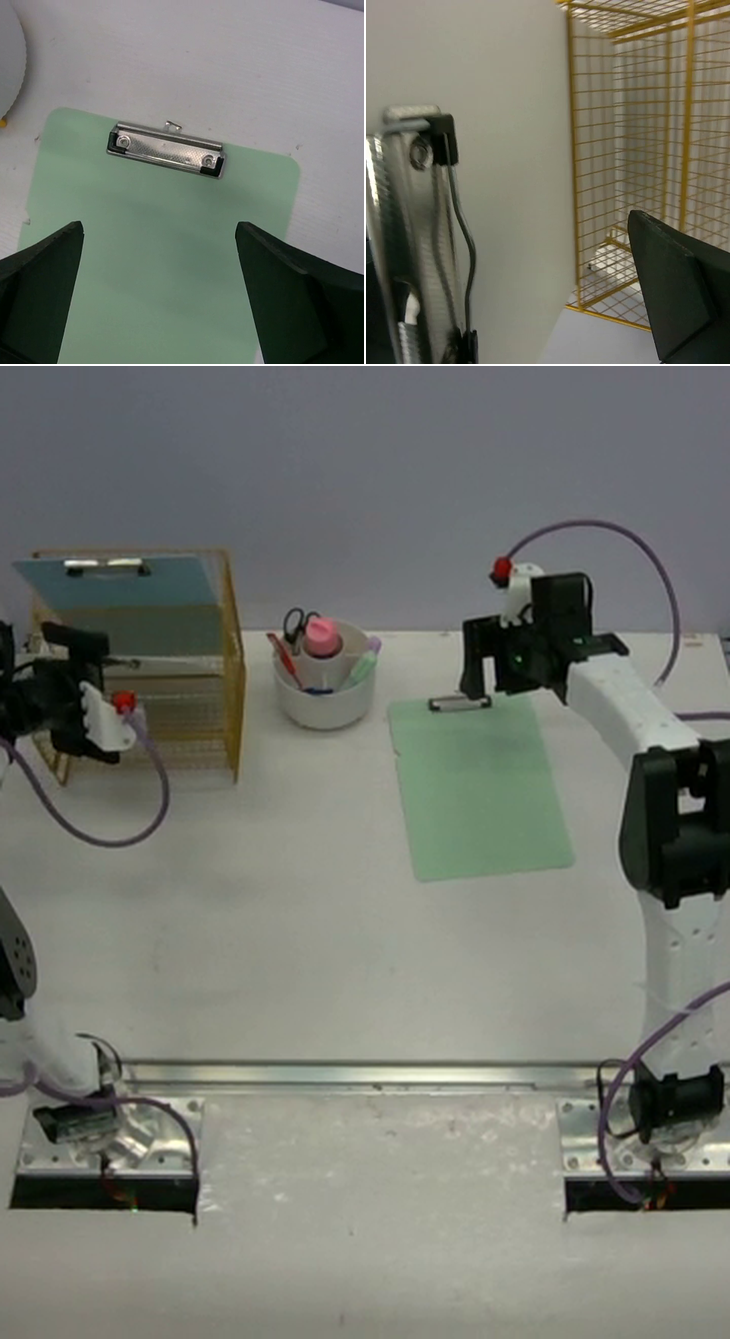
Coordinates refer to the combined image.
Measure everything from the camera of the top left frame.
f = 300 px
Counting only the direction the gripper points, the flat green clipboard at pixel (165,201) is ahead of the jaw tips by 3 inches.
